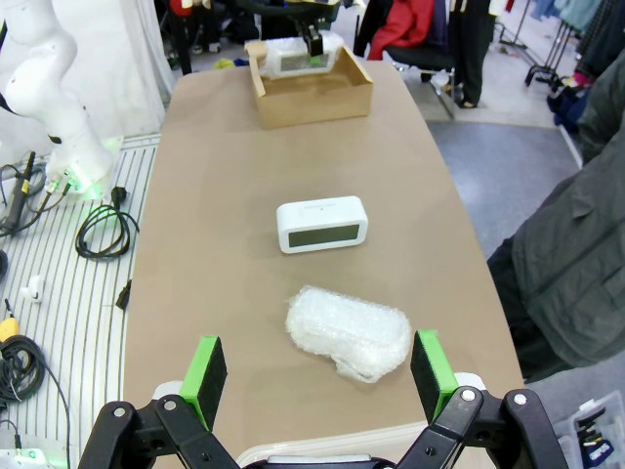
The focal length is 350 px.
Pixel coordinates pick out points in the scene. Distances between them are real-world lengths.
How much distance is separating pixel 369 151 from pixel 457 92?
2.14 meters

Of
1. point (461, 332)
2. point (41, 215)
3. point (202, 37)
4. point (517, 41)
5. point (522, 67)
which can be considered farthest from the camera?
point (517, 41)

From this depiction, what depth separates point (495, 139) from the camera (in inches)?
84.52

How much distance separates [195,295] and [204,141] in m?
0.35

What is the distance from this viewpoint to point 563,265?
523mm

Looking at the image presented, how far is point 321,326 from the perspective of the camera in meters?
0.42

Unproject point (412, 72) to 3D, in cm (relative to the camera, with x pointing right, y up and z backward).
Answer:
(79.4, 133.9, -254.2)

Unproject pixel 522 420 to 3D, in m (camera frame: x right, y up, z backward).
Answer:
(0.057, -0.048, -0.076)

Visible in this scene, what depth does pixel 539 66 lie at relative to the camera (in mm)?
2585

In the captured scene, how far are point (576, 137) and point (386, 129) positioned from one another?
248.8 centimetres

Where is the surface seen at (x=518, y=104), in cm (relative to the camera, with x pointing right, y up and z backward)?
(168.5, 112.7, -243.7)

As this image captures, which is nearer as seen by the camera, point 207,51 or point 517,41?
point 207,51

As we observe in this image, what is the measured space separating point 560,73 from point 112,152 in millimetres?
3817

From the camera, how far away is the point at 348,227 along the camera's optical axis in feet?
1.74

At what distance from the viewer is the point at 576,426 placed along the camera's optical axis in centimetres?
107.4

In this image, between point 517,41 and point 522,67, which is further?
point 517,41

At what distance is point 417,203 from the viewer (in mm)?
631

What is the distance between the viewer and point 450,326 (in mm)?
504

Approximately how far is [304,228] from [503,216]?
1659 millimetres

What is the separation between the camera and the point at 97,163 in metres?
0.80

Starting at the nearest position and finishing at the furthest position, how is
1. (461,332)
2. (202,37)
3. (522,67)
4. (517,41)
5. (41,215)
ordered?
1. (461,332)
2. (41,215)
3. (202,37)
4. (522,67)
5. (517,41)

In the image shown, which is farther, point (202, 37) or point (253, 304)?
point (202, 37)

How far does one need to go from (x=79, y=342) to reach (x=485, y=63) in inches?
141.79
